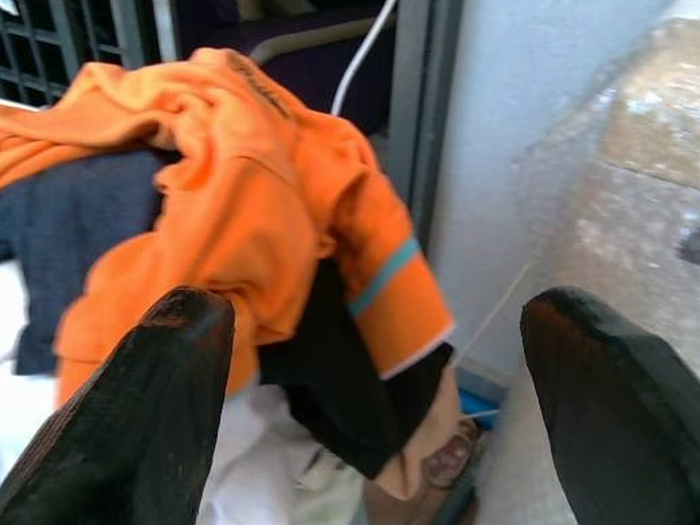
How do point <39, 322> and the orange sleeve at <378, 266> compare, which is closer to the camera? Answer in a sentence. Answer: In the comparison between point <39, 322> and the orange sleeve at <378, 266>, the closer to the camera is point <39, 322>.
Give me the range from the camera to point <38, 275>. Roughly is fine. Answer in a sentence. Answer: In camera coordinates, point <38, 275> has a depth of 23 centimeters.
need distance the orange sleeve at <378, 266> to point <38, 275>
Roughly is fine. Answer in a sentence. Answer: The direct distance between the orange sleeve at <378, 266> and point <38, 275> works out to 15 centimeters.
